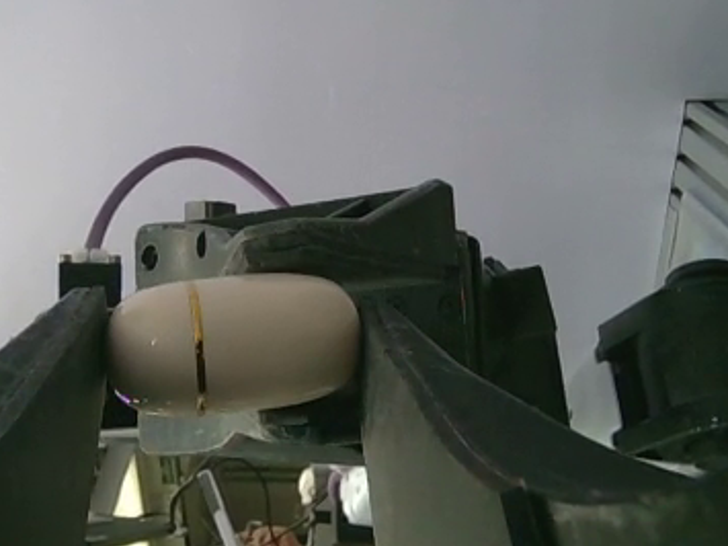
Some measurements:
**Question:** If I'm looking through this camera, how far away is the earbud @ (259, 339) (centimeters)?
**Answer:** 12.6 cm.

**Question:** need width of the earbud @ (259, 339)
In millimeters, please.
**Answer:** 21 mm.

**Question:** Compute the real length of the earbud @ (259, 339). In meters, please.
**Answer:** 0.040 m.

